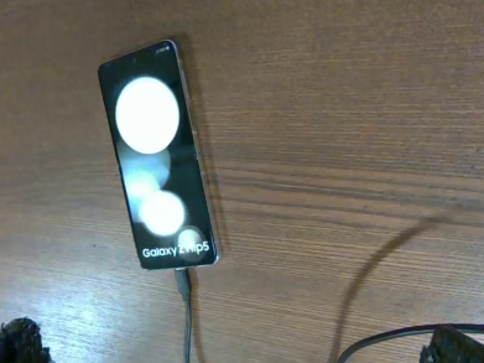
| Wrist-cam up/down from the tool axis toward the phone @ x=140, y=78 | up |
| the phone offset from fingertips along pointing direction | 9.2 in |
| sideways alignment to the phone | 2.9 in to the left |
